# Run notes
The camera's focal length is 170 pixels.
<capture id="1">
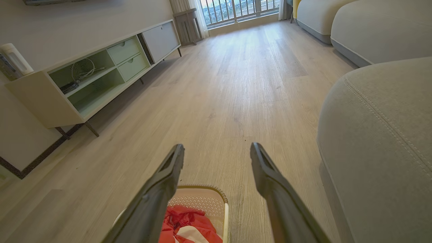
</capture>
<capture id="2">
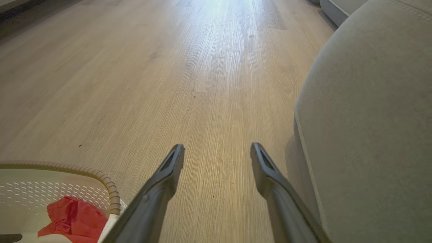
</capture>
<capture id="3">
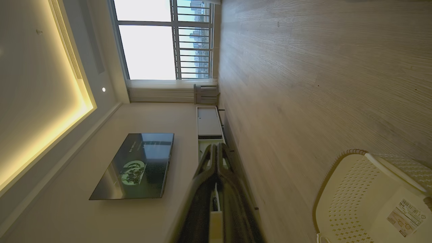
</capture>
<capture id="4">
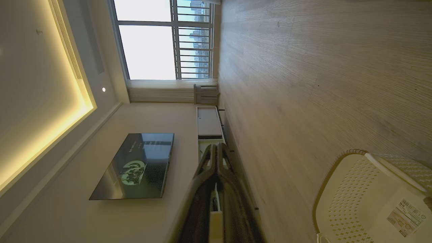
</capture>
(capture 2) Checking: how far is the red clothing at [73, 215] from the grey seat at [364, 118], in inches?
18.3 inches
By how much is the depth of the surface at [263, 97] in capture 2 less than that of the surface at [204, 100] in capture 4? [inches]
125.4 inches
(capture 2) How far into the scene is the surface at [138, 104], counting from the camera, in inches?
21.4 inches
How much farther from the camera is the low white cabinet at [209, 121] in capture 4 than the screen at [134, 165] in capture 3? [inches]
13.9 inches
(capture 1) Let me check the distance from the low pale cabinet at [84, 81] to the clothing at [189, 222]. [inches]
49.3 inches
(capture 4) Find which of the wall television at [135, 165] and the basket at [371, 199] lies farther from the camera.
The wall television
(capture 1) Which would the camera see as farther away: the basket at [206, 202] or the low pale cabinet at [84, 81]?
The low pale cabinet
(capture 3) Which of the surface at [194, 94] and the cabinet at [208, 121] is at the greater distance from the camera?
The surface at [194, 94]
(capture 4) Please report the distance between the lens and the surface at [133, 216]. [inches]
64.5 inches
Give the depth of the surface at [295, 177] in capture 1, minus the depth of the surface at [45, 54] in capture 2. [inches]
-5.8 inches
